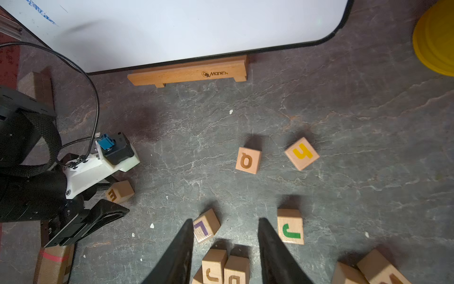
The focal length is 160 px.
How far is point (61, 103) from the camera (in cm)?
39.8
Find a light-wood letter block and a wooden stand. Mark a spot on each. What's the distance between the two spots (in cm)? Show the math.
Light-wood letter block: at (301, 154), depth ≈ 19.9 cm
Wooden stand: at (229, 67), depth ≈ 20.5 cm
Offset in the image plane ≈ 13.7 cm
Depth offset = 20.5 − 19.9 = 0.6 cm
Straight-line distance = √(offset in the image plane² + depth offset²) = √(13.7² + 0.6²) = 13.7 cm
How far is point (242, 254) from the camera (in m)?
0.242
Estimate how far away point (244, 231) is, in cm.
24.3
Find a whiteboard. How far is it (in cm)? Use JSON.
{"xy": [109, 34], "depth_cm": 21.8}
